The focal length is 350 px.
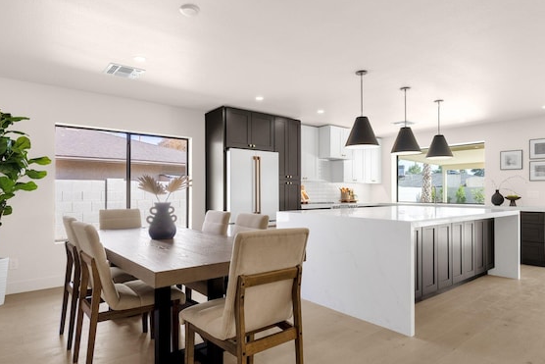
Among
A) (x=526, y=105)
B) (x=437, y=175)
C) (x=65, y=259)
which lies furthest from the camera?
(x=437, y=175)

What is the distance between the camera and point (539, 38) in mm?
2913

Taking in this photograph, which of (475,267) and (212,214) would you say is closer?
(212,214)

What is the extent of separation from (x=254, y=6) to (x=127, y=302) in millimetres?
2103

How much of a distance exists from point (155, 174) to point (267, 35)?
3.04 m

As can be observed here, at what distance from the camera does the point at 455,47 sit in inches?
121

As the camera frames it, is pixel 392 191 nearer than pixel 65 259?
No

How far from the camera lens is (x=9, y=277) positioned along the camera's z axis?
12.9ft

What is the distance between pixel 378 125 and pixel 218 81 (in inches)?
142

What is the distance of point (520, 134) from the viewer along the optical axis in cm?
606

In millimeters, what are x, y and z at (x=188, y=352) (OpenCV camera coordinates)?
(-481, 978, 1991)

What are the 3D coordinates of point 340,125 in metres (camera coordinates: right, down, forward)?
(1.30, -1.08, 6.72)

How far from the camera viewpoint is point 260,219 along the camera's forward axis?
9.77ft

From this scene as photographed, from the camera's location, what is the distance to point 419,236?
11.1 feet

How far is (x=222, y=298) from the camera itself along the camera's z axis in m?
2.14

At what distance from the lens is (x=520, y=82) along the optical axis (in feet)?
13.3

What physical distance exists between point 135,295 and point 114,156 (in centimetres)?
316

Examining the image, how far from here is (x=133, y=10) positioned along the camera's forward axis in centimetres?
245

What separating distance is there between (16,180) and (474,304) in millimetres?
4843

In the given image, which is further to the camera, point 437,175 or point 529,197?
point 437,175

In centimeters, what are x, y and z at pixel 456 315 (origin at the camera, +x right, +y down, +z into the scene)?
(170, 124, 323)

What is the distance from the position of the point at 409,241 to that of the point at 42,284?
4.11m

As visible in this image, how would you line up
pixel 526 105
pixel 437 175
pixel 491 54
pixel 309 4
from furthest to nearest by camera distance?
pixel 437 175 > pixel 526 105 > pixel 491 54 > pixel 309 4
